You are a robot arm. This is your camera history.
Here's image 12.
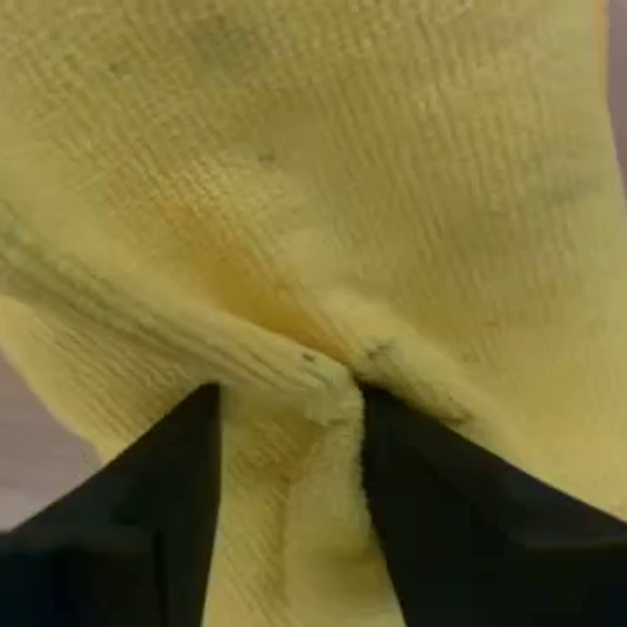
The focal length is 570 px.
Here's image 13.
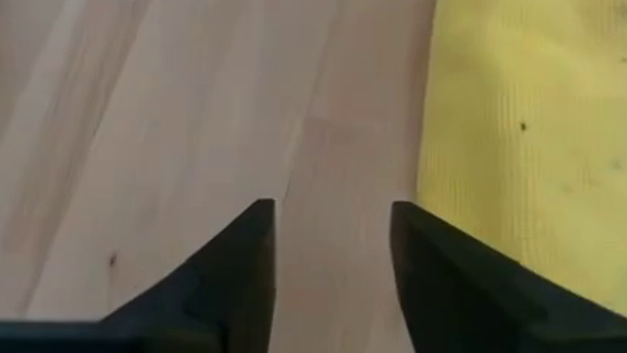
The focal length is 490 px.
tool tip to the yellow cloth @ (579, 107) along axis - 7.1 cm
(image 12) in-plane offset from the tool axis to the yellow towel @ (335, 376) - 0.4 cm to the right / 1.2 cm up
